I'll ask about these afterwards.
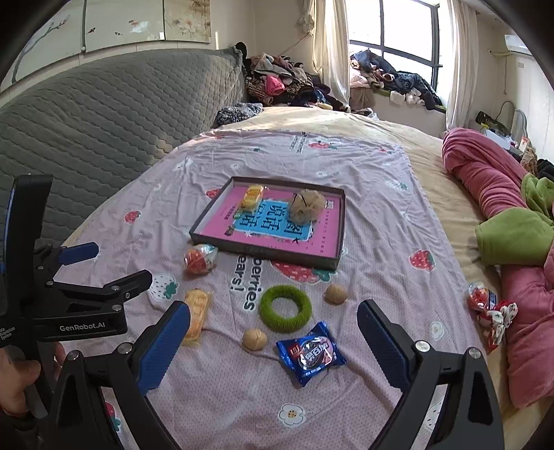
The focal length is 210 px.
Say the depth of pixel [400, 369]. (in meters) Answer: 0.062 m.
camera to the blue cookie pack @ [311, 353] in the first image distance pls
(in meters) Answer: 0.241 m.
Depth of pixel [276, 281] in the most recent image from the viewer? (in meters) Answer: 0.358 m.
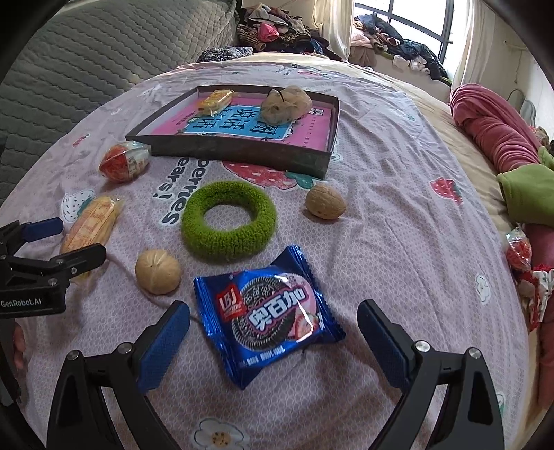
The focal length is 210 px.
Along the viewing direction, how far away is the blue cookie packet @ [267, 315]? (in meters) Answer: 0.108 m.
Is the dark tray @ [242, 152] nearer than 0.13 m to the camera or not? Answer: No.
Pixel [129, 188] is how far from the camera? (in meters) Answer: 0.204 m.
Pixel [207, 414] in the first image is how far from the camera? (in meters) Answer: 0.194 m.
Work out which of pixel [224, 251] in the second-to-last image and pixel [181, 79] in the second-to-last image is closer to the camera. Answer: Pixel [224, 251] in the second-to-last image.
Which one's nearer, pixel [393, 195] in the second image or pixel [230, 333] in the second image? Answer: Pixel [230, 333] in the second image.
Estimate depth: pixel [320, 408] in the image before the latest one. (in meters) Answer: 0.204 m.
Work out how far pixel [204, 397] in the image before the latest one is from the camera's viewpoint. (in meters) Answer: 0.211 m.
